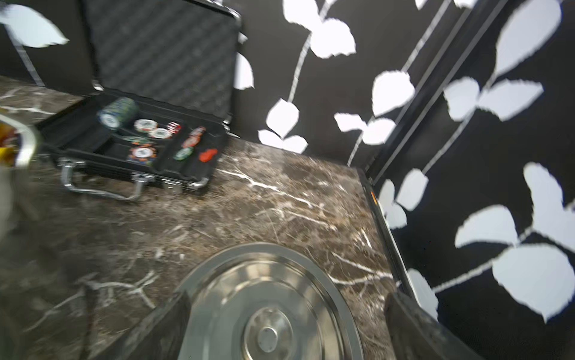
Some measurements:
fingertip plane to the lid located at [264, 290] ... 5.3 inches
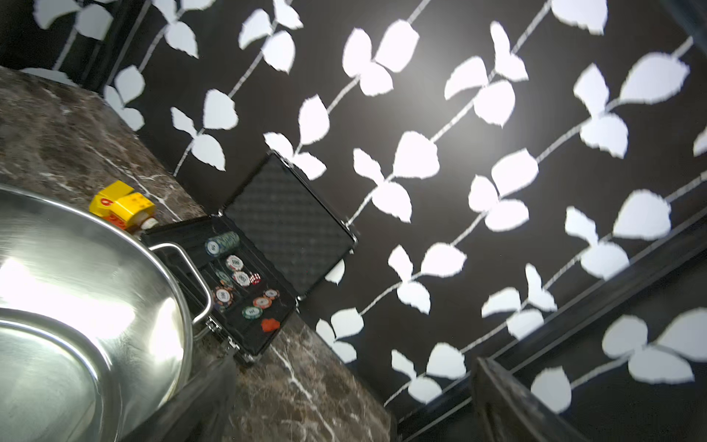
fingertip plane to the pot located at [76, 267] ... 5.9 inches
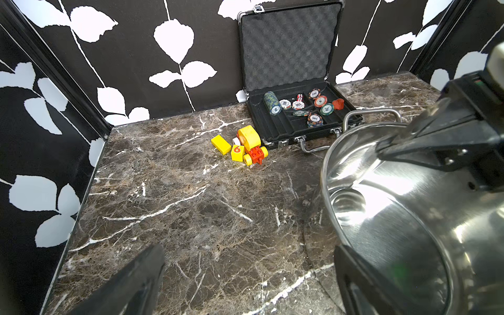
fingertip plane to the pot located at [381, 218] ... 7.8 inches
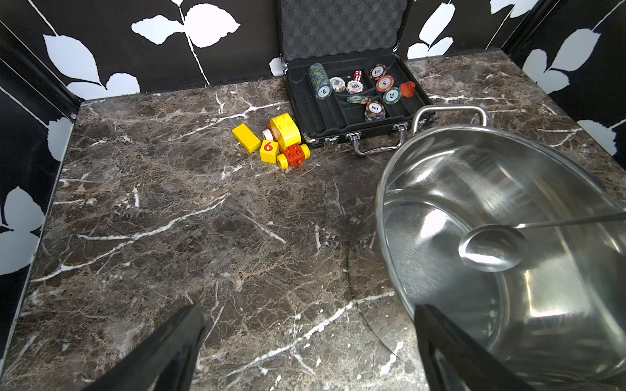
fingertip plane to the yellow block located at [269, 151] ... 12.9 inches
